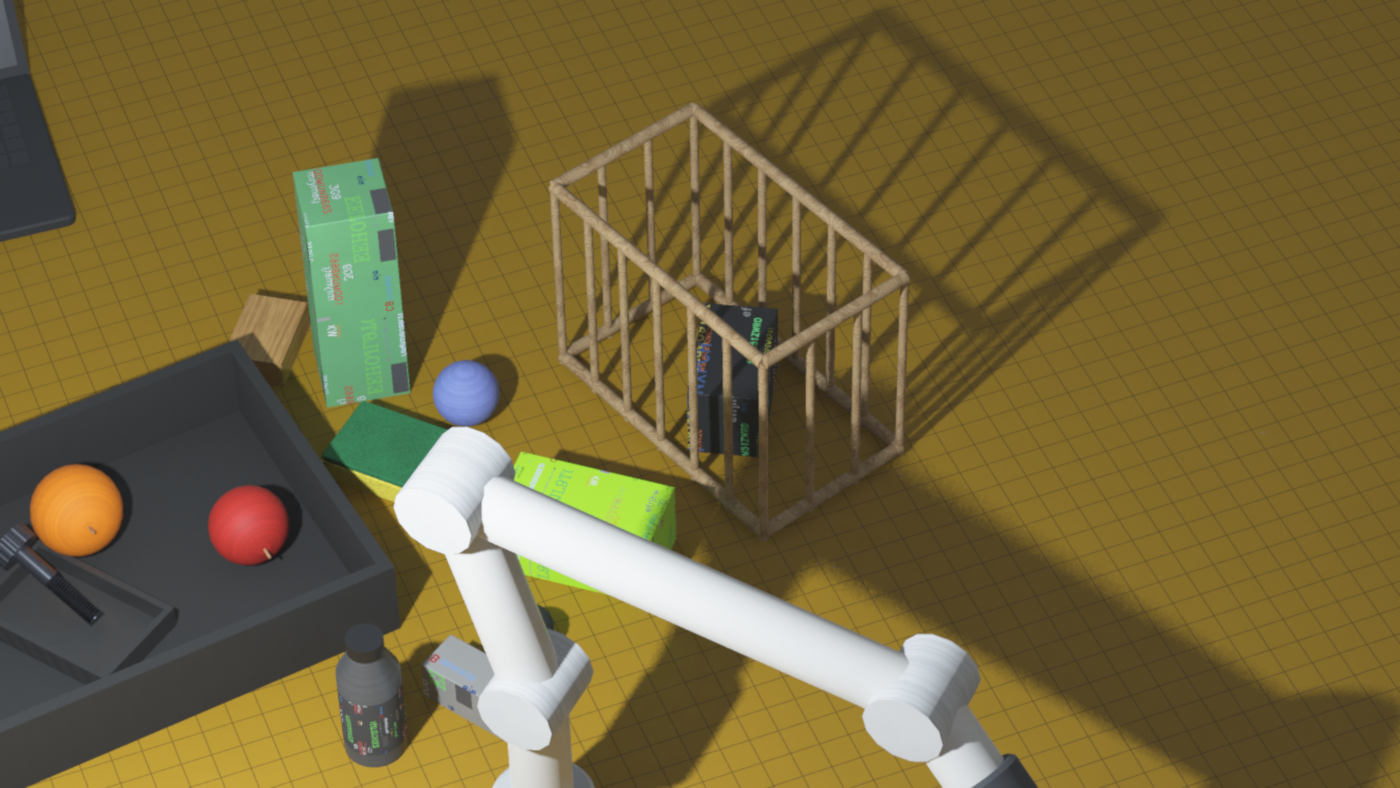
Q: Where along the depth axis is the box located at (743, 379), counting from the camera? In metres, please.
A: 3.34 m
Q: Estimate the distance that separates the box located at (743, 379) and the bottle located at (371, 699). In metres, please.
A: 0.46 m
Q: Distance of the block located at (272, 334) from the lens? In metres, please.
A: 3.44 m
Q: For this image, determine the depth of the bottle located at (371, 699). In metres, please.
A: 3.08 m
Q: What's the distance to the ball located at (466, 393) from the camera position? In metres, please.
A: 3.36 m
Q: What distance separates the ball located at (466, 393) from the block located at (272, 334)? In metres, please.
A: 0.20 m
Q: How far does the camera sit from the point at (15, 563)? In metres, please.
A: 3.26 m
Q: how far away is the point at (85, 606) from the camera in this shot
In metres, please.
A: 3.23 m
